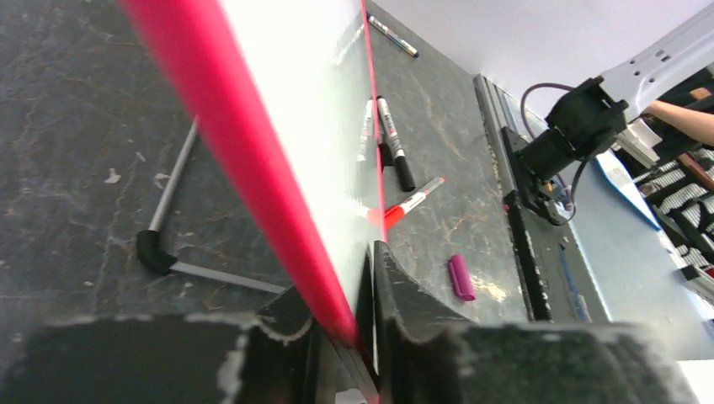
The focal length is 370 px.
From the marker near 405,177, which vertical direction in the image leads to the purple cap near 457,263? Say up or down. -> down
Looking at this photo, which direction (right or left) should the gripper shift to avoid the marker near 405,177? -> left
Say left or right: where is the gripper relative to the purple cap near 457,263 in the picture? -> left
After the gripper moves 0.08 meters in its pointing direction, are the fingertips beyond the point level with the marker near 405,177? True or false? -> false
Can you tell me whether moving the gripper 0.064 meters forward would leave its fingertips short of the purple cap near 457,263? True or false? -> true
